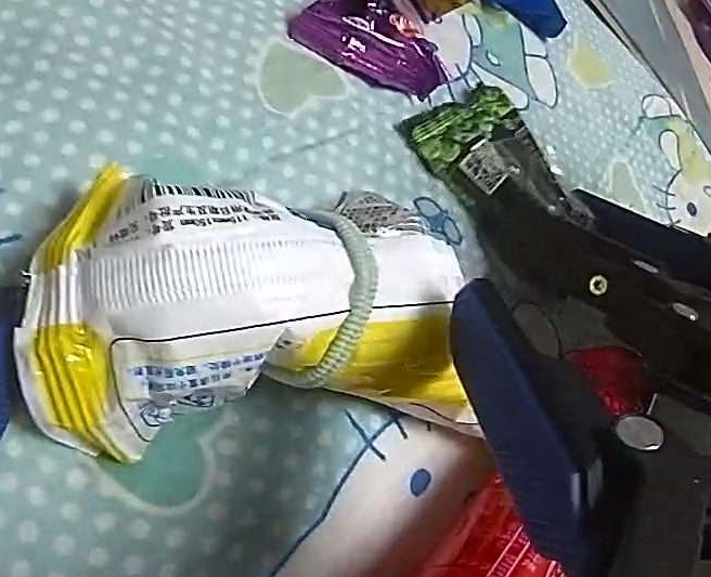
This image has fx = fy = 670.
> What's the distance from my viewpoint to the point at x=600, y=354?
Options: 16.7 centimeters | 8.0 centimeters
16.7 centimeters
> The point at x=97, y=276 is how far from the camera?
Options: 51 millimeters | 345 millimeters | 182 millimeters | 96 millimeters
96 millimeters
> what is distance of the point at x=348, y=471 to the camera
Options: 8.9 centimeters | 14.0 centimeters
14.0 centimeters
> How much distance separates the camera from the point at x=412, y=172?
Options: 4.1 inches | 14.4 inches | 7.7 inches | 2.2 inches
7.7 inches
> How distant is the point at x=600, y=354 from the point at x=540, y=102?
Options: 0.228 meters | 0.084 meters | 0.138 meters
0.138 meters
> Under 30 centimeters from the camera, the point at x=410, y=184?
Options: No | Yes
Yes
